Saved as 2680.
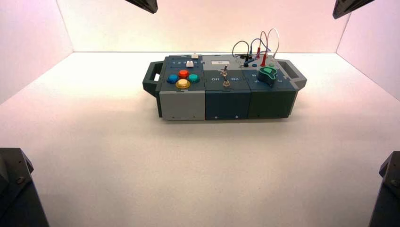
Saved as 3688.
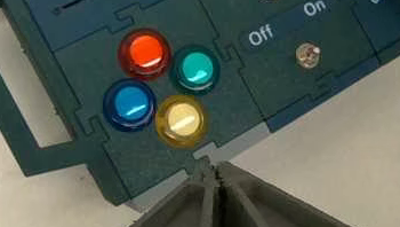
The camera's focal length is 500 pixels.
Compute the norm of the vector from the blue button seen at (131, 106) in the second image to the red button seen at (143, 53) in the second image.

I'd say 3.3 centimetres.

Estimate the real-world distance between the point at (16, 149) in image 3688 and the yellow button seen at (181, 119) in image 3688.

Straight line: 9.8 centimetres.

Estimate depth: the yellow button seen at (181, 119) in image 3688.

Close to 30.4 centimetres.

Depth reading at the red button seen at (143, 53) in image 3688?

About 30.3 centimetres from the camera.

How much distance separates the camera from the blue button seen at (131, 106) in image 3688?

It's 29.7 centimetres away.

